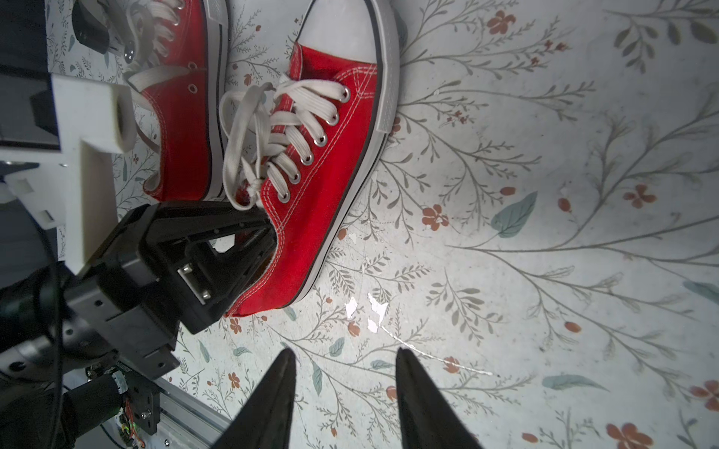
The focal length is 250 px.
**Need the farther of point (285, 339) and point (589, 102) from the camera. Tell me briefly.**
Farther: point (285, 339)

**State how much farther from the camera point (471, 206) is than point (164, 277). Answer in centimetres. A rough figure will do. Tell me briefly.**
It's 3 cm farther away.

**Checking: how far is point (340, 419) from my camera right now in centimetres? A rough figure will do. Tell me briefly.**
I'd say 24 cm.

**Is point (371, 317) more remote from the camera than point (527, 107)? (yes/no)**
yes

